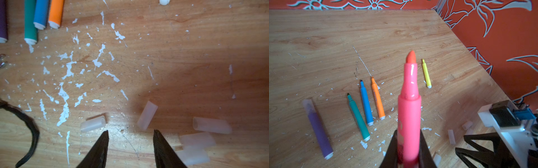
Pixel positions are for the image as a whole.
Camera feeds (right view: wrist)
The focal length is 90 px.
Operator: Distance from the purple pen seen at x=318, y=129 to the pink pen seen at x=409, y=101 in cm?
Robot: about 25.6 cm
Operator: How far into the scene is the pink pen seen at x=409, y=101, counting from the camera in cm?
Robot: about 5.7 cm
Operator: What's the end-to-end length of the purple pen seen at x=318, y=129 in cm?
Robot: about 13.7 cm
